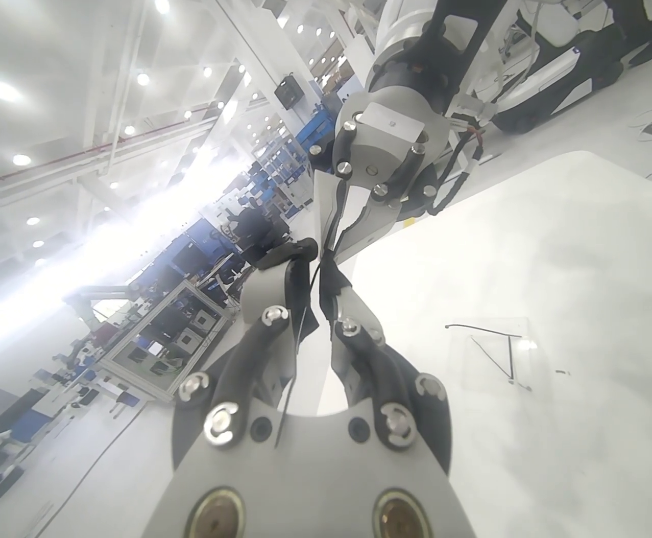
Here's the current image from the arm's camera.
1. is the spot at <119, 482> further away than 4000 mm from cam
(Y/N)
N.
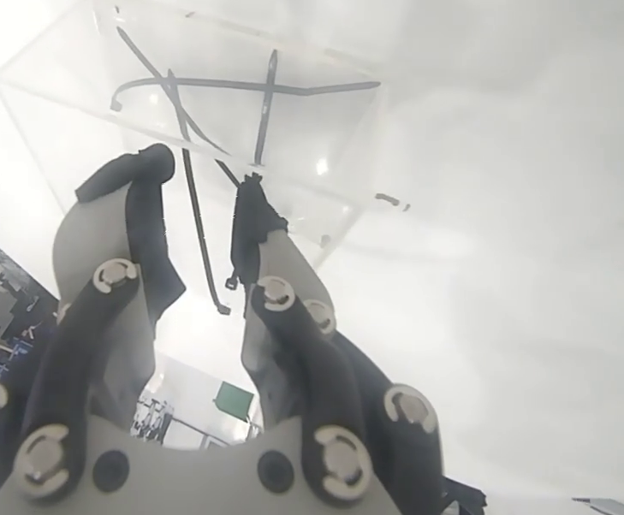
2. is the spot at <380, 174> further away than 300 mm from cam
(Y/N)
N.
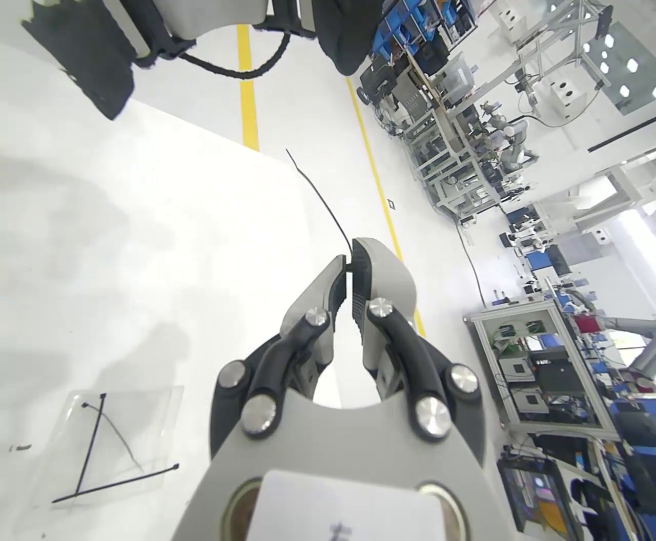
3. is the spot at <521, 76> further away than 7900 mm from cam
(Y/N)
N.
